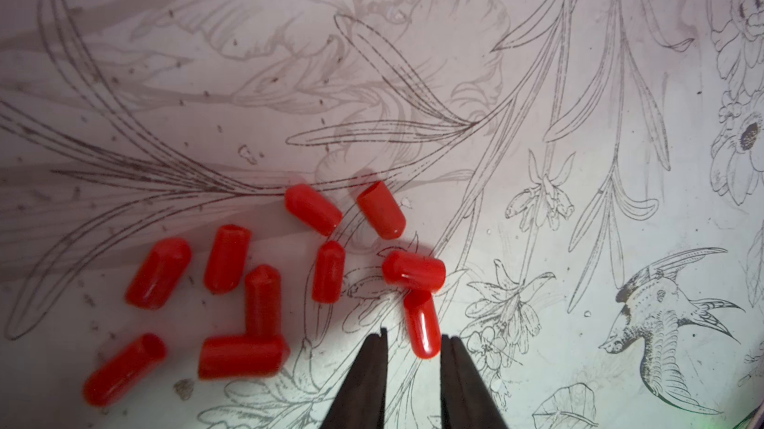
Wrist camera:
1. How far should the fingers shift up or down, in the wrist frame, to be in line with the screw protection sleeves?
According to the wrist camera, the screw protection sleeves sits relative to the claw's center line at 0.019 m up.
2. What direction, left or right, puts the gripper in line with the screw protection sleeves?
To grasp the screw protection sleeves, the jaws have to slide left.
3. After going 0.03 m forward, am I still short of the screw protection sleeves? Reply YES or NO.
NO
